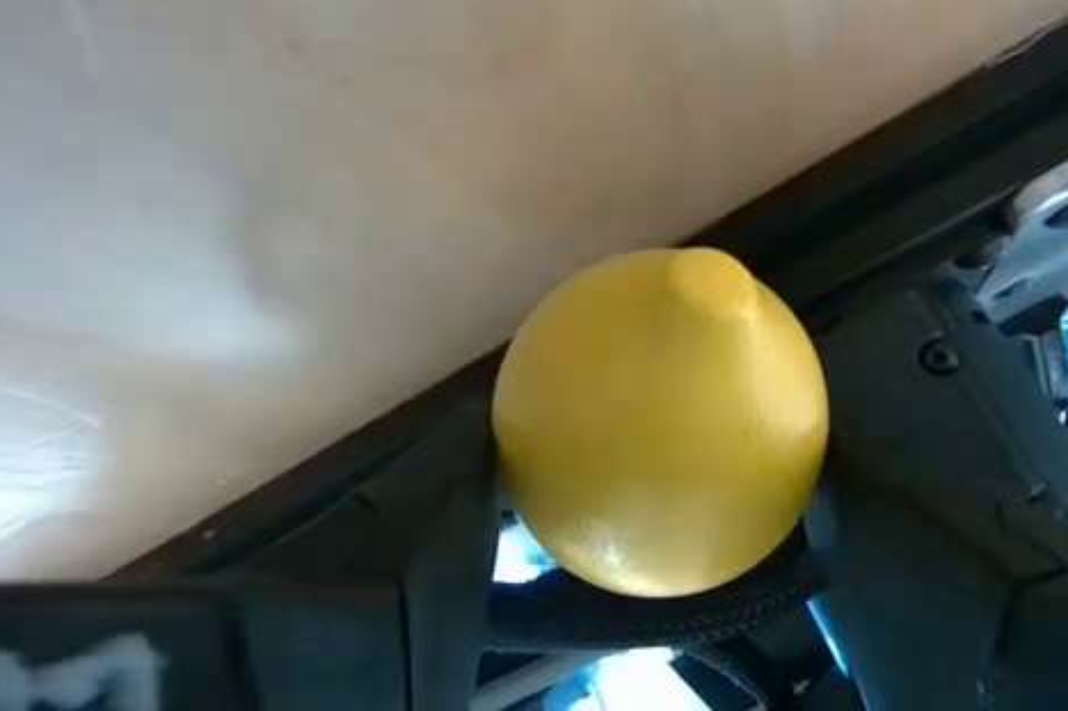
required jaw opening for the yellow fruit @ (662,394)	0.040 metres.
